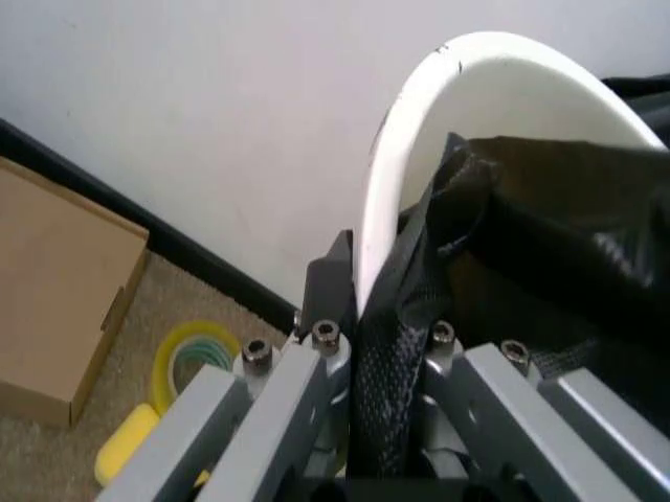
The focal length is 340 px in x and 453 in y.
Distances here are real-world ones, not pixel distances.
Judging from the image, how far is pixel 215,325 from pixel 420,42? I'd say 36.9 cm.
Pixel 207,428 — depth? The depth is 6.9 cm.
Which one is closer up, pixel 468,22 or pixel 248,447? Pixel 248,447, by the look of it.
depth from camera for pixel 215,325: Maybe 47.2 cm.
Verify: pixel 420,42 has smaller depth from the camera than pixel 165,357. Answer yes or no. yes
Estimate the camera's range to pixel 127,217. Roughly 47.8 cm from the viewpoint.
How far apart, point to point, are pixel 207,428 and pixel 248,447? About 1.3 cm apart.
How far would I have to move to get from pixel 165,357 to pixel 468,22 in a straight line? About 43.8 cm apart.
